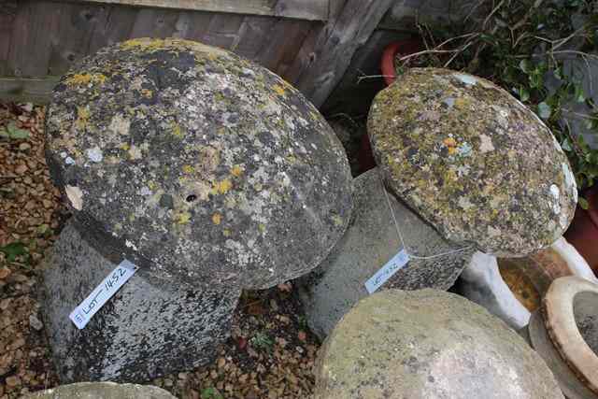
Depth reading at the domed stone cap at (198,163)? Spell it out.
one hundred twenty-one centimetres

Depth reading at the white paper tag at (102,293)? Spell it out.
one hundred thirty-four centimetres

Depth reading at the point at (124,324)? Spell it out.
one hundred forty centimetres

